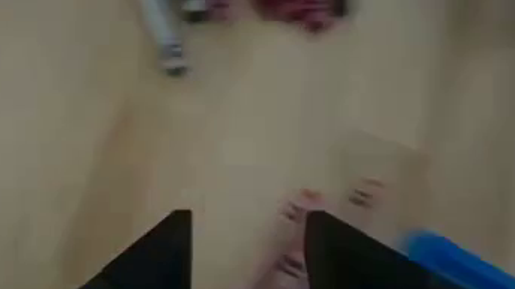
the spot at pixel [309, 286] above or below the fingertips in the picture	Below
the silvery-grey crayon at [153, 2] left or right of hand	Left
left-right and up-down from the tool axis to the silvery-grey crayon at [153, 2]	Left by 3.5 cm / up by 4.4 cm
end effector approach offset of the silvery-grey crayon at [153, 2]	12.7 cm
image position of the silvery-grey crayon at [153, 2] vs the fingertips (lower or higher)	Higher
